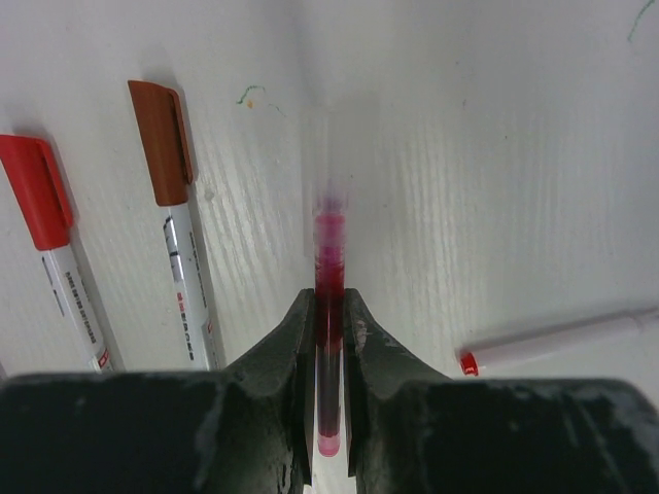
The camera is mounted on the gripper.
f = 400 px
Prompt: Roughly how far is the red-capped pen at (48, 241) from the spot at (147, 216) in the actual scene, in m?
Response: approximately 0.035 meters

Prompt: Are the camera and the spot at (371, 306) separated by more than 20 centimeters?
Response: no

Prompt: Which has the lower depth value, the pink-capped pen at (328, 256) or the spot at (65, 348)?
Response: the pink-capped pen at (328, 256)

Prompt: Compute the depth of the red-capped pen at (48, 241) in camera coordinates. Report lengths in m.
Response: approximately 0.144 meters

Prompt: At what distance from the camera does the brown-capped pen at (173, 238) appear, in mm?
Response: approximately 144 millimeters

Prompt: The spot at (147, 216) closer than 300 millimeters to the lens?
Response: yes

